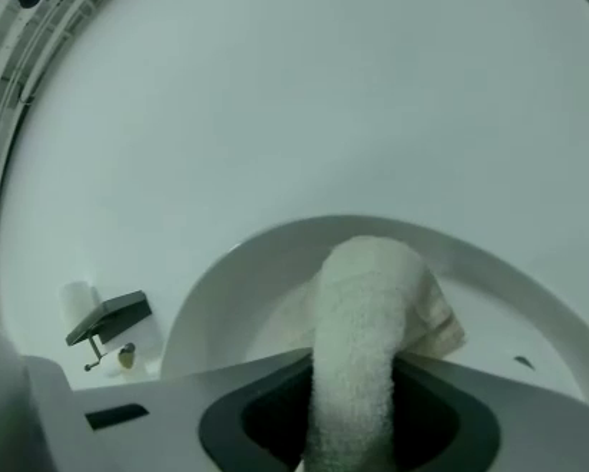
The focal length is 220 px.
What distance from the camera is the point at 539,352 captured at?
0.244 ft

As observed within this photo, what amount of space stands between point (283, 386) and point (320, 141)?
264 millimetres

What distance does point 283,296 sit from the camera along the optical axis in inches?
6.10

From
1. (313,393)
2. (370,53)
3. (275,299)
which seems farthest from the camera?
(370,53)

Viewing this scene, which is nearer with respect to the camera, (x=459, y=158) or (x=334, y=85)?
(x=459, y=158)

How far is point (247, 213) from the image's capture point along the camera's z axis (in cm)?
28.6

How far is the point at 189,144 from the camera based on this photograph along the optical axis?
34.0 cm

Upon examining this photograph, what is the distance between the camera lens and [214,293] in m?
0.147

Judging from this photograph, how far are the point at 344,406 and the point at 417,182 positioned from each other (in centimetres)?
23.3

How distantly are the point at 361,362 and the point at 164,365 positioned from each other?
14.4 cm

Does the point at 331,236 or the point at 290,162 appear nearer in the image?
the point at 331,236

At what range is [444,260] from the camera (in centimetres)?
11.2

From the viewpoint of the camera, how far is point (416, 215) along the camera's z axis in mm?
215

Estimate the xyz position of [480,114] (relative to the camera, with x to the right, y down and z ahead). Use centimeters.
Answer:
(23.3, -17.0, 19.7)

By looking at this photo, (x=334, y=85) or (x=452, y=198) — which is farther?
(x=334, y=85)

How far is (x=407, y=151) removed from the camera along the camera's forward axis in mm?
226

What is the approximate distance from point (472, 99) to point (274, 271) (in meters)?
0.329

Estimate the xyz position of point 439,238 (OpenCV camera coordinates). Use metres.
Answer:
(0.083, 0.001, 0.106)

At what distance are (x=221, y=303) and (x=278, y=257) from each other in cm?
5.3

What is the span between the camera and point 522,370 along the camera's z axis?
7.9cm

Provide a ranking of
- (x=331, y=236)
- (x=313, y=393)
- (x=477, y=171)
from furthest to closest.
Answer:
(x=477, y=171)
(x=331, y=236)
(x=313, y=393)

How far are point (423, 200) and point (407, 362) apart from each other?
199 millimetres

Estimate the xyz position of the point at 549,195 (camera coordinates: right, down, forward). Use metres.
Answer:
(0.315, -0.059, 0.153)
